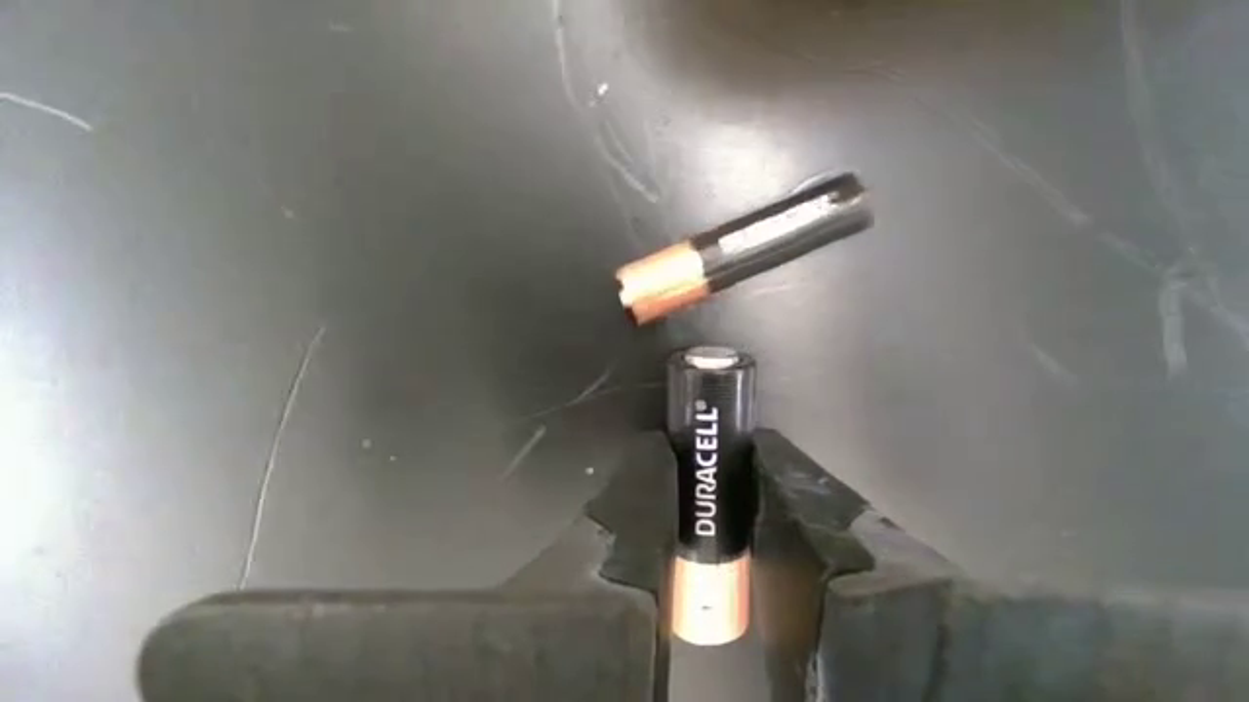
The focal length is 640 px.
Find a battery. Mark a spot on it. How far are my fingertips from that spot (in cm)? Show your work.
Where the fingertips would meet: at (688, 462), depth: about 10.9 cm
Battery: at (709, 369), depth: about 9.9 cm
Ahead = object depth - fingertip depth = 9.9 - 10.9 = -1.0 cm
Right of the fingertips: about 0.2 cm
Down from the fingertips: about -1.6 cm
Straight-line distance = sqrt(ahead^2 + right^2 + down^2) = sqrt((-1.0)^2 + 0.2^2 + (-1.6)^2) = 1.9 cm
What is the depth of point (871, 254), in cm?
11.8
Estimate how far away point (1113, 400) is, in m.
0.126
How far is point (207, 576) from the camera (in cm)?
12.6
